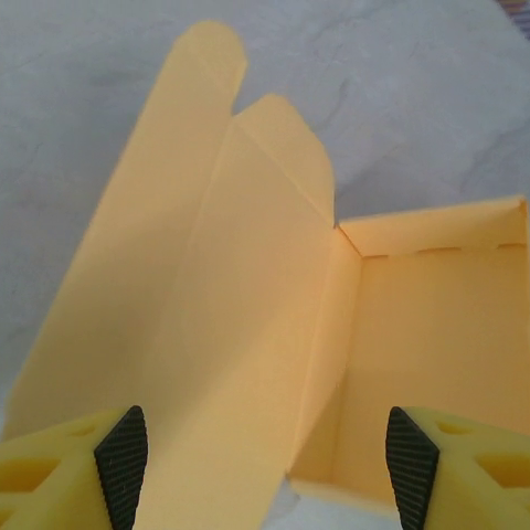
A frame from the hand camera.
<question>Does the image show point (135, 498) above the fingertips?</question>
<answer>no</answer>
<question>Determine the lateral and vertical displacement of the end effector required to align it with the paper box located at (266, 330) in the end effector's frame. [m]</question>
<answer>right 0.002 m, then down 0.056 m</answer>
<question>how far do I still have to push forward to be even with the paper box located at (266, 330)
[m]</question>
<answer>0.119 m</answer>
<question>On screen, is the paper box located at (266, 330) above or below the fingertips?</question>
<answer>above</answer>
